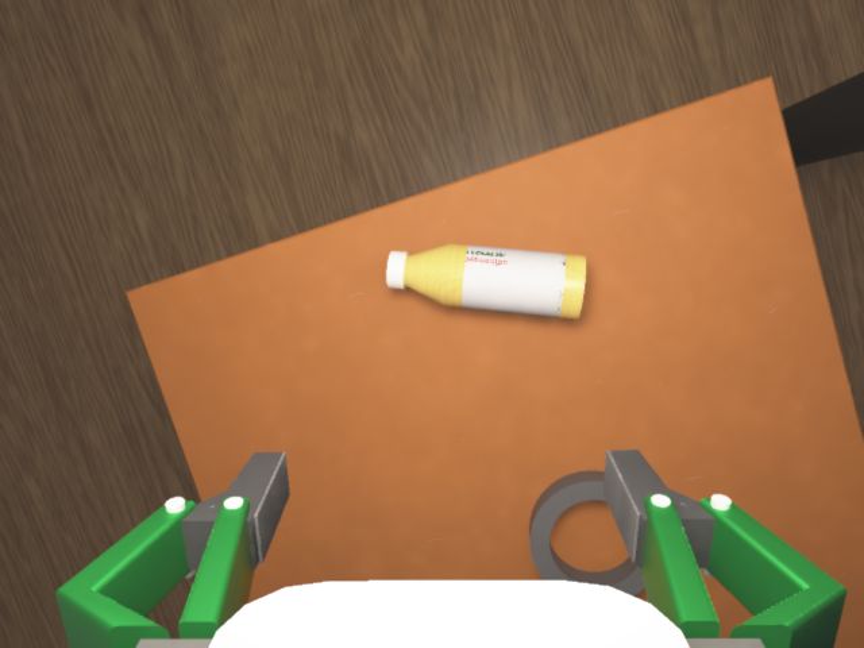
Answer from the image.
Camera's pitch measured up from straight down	11 deg
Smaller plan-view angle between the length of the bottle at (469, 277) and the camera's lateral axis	5 deg
